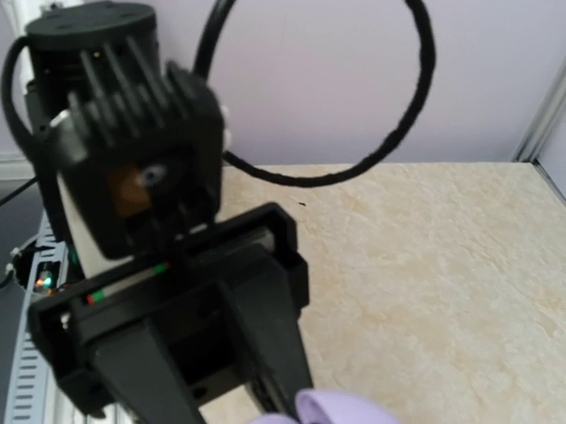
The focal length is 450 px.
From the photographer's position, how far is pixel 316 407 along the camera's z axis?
99mm

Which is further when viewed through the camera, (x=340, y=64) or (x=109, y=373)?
(x=340, y=64)

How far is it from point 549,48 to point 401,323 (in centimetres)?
55.0

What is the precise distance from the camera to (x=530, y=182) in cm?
75.5

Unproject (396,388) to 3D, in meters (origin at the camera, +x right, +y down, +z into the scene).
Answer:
(0.127, 0.189, 0.457)

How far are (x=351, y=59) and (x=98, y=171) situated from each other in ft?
2.038

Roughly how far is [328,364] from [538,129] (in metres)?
0.638

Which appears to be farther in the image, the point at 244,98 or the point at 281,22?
the point at 244,98

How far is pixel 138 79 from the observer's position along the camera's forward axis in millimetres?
85

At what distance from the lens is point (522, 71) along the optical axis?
71.0 cm

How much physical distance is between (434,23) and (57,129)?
66.1 centimetres

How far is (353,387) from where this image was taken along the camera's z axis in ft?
1.489

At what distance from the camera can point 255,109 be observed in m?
0.679

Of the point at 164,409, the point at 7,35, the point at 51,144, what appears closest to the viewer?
the point at 51,144

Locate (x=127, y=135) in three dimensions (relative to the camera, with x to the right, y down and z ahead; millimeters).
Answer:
(-27, -14, 78)

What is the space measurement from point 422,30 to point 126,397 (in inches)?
6.37

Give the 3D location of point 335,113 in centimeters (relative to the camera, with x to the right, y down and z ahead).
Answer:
(9.1, -15.8, 71.1)

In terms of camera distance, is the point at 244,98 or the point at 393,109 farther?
the point at 393,109

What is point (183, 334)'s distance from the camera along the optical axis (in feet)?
0.471

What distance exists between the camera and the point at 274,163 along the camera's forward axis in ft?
2.515

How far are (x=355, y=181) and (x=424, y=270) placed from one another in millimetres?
184

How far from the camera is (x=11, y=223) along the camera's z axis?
0.549 metres

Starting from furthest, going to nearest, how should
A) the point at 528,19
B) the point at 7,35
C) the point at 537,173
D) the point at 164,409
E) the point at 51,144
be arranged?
the point at 537,173, the point at 528,19, the point at 7,35, the point at 164,409, the point at 51,144
